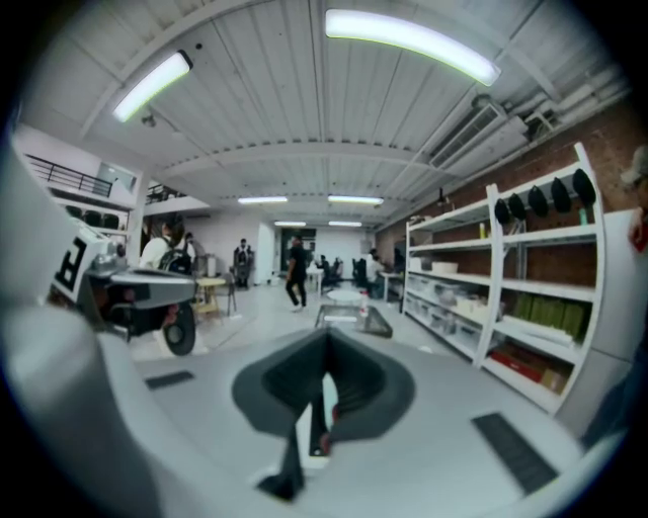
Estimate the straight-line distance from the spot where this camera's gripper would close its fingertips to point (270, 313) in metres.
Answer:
3.246

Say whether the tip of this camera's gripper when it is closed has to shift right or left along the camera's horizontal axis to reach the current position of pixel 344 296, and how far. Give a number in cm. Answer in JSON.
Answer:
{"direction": "right", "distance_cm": 21.9}

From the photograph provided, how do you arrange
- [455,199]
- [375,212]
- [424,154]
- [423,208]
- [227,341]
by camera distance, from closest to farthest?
[227,341]
[424,154]
[455,199]
[423,208]
[375,212]

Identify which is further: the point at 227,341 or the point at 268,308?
the point at 268,308

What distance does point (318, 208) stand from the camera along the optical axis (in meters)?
5.289

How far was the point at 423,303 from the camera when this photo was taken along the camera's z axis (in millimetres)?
2294

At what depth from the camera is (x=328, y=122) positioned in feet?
5.123

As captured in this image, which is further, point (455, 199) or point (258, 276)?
point (258, 276)

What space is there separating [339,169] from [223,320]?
3495 millimetres

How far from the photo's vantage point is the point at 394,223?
4.949 meters

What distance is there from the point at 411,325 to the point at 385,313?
725mm

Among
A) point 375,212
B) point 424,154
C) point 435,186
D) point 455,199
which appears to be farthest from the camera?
point 375,212

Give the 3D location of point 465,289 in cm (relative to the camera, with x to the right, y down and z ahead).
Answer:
(180.9, 47.2, 160.0)

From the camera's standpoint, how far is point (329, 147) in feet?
6.294

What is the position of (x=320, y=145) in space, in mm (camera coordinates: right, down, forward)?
(-129, -1583, 1922)

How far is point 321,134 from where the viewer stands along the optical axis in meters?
1.765

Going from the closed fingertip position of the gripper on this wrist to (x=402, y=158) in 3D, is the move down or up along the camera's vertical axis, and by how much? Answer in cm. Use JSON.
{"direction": "up", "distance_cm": 146.9}

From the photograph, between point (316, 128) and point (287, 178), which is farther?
point (287, 178)

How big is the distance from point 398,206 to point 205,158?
15.851ft

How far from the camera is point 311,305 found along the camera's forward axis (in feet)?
12.027

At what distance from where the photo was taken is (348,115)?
56.11 inches

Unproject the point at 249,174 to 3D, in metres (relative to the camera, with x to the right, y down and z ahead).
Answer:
(-1.710, -1.719, 2.827)

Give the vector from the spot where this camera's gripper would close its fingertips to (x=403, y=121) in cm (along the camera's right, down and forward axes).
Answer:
(90.8, -166.8, 128.2)

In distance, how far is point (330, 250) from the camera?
6.405m

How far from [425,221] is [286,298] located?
378.1 cm

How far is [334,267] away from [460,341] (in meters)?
4.615

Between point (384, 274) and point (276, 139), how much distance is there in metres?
4.039
